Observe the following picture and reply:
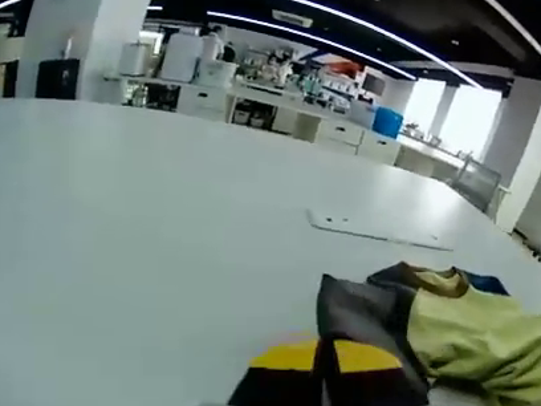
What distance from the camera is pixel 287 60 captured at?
5.92 m

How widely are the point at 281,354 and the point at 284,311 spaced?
0.15 metres

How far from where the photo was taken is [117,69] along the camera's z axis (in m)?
2.04

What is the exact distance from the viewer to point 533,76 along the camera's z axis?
2711 mm

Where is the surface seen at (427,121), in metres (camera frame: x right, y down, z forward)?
(3.647, -2.032, 5.724)

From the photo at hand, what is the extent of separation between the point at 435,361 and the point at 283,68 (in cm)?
619.6

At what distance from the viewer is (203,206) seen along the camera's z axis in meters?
0.38

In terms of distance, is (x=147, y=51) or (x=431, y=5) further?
(x=431, y=5)

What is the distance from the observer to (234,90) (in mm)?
2349

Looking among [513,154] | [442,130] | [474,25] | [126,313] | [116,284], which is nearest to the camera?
[126,313]

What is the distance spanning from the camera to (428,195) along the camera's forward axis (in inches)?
30.27

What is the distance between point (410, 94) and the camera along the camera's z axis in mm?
6157

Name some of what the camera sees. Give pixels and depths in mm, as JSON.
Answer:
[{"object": "garment", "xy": [470, 336], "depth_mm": 203}, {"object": "thin flat template", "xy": [377, 230], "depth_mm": 443}, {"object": "white counter", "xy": [86, 256], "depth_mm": 233}]

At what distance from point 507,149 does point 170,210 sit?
4758mm

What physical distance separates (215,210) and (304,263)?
14.3 cm

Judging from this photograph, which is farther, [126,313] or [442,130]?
[442,130]

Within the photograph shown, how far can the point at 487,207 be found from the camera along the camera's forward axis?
215.4cm

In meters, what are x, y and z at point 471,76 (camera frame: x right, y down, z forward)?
(4.217, -2.937, 4.520)
